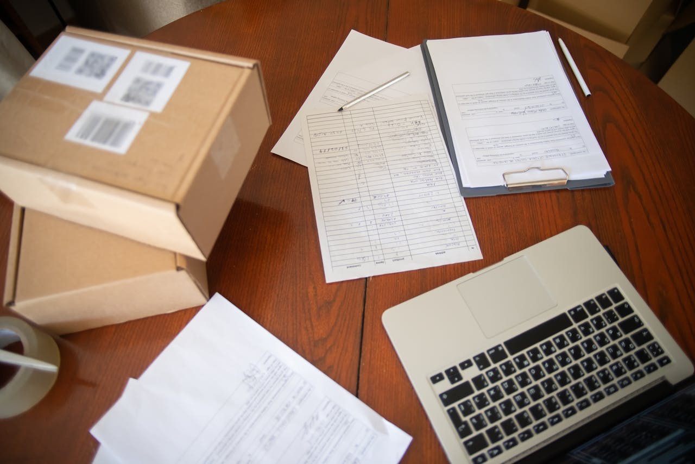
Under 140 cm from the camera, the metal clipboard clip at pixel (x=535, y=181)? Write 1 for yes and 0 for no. 1
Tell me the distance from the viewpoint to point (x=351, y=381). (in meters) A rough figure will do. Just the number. 0.61
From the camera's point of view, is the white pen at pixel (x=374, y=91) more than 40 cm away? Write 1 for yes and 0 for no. 1
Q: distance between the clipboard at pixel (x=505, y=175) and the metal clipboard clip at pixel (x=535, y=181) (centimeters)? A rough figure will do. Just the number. 4
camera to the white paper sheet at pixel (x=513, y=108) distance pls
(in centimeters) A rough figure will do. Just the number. 79
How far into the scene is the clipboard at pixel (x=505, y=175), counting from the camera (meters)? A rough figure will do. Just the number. 0.73
